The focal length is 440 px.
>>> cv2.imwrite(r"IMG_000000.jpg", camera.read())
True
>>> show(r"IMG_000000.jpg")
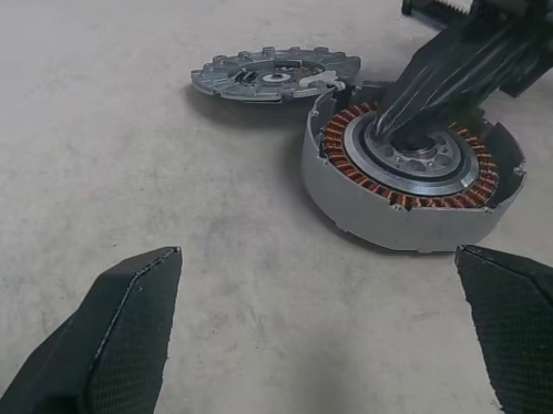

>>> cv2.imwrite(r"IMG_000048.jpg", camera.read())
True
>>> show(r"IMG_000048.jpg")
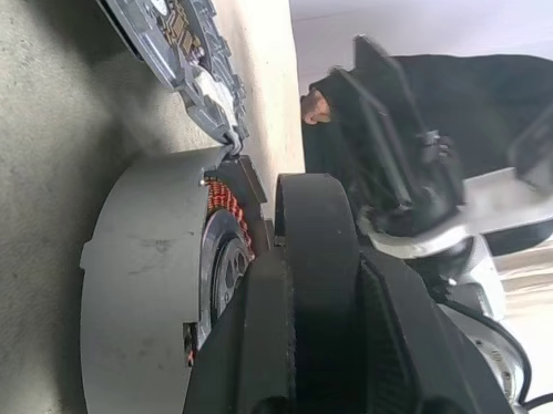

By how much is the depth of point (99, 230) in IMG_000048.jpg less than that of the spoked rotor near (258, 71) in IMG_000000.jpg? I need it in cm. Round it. 12 centimeters
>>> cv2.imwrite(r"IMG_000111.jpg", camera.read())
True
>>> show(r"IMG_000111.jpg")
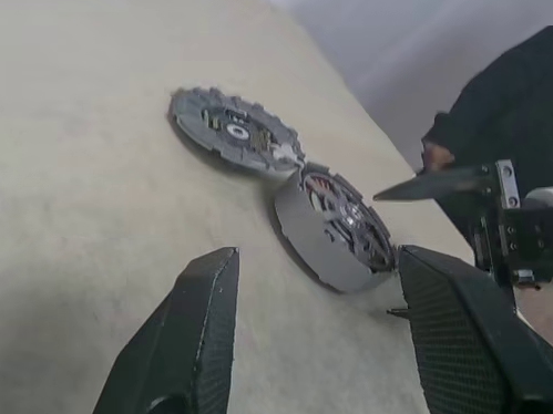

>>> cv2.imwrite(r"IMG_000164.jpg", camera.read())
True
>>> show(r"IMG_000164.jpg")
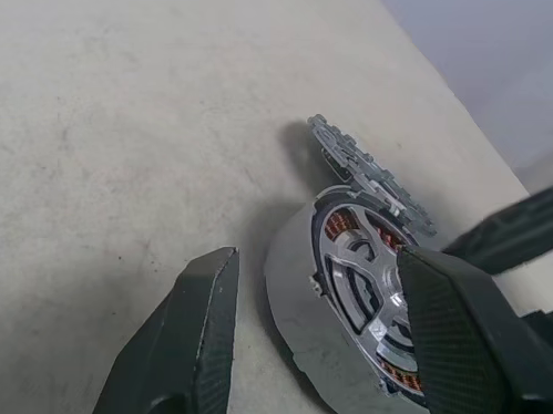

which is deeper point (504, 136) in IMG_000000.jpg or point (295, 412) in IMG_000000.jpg point (504, 136) in IMG_000000.jpg
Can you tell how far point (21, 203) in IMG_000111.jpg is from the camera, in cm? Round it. 15 centimeters
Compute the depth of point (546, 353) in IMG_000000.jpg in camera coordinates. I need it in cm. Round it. 7 centimeters
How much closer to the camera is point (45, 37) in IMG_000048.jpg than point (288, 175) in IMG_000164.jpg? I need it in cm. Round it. 12 centimeters
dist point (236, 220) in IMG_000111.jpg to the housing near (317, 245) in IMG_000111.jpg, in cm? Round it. 5 centimeters
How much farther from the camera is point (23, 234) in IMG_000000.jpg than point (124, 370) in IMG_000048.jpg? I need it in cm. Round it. 6 centimeters
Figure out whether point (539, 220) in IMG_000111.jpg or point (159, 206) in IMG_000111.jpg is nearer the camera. point (159, 206) in IMG_000111.jpg
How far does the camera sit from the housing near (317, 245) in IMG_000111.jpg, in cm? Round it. 25 centimeters
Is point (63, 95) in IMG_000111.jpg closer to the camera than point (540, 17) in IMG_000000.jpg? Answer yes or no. no
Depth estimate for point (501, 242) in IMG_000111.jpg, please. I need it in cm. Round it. 26 centimeters
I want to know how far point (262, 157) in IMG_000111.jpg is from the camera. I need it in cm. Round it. 28 centimeters
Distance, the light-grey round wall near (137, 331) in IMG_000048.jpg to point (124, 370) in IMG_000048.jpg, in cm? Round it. 1 centimeter
